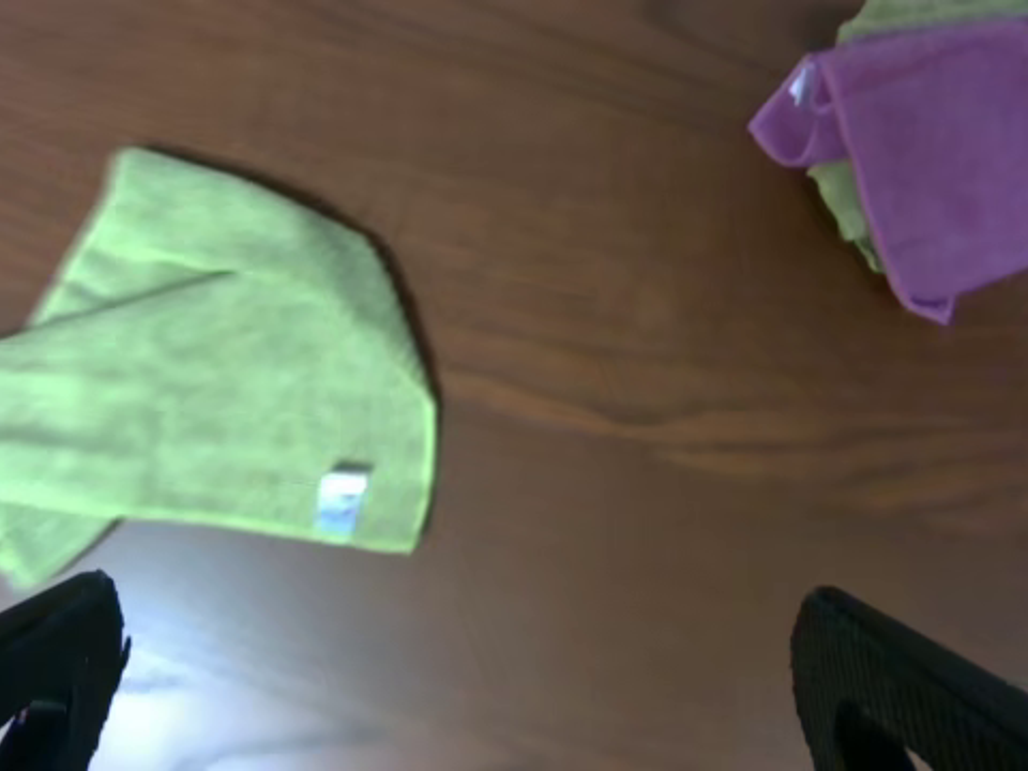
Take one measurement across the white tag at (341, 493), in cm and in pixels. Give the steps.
Real size ≈ 3.6 cm
Edge pixels: (335, 535), (346, 469)
Size in the image = √((346 - 335)² + (535 - 469)²) = 67 px
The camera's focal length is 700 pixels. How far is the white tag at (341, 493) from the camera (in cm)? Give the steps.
Depth = focal length · real size / size in the image = 700 · 3.6 / 67 = 37.6 cm
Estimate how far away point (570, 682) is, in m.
0.378
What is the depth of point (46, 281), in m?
0.387
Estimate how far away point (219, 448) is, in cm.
37.6
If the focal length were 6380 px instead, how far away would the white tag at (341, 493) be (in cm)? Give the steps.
Depth = focal length · real size / size in the image = 6380 · 3.6 / 67 = 342.8 cm
